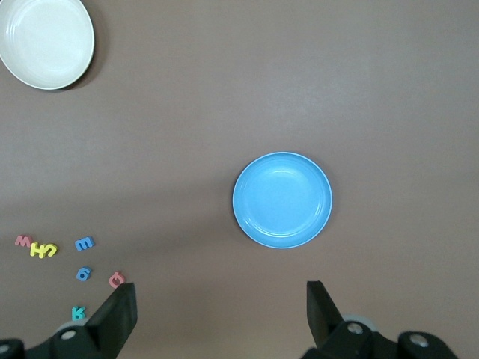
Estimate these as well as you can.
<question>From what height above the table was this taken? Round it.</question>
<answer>0.59 m</answer>
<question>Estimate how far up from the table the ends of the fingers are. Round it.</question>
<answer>0.44 m</answer>
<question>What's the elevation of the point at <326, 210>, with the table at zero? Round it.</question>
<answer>0.02 m</answer>
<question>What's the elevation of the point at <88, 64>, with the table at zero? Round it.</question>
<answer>0.02 m</answer>
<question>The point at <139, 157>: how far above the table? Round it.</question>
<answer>0.00 m</answer>
